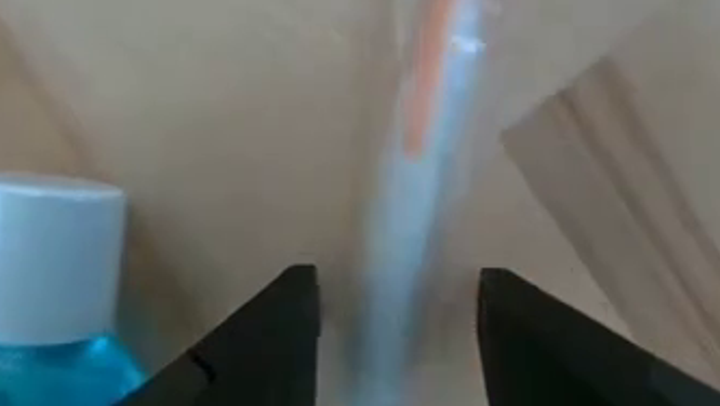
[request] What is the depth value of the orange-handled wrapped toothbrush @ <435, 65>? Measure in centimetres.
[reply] 10.8
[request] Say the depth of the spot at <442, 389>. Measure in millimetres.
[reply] 113
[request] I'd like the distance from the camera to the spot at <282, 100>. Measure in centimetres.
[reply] 10.6
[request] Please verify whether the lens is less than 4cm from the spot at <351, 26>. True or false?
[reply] false
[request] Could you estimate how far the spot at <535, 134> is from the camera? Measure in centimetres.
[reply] 11.1
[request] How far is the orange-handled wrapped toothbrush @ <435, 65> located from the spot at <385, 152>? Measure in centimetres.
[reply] 1.5
